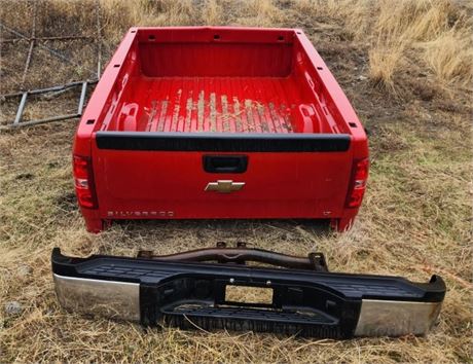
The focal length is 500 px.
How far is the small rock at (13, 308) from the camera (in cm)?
273.8
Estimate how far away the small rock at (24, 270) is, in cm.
299.0
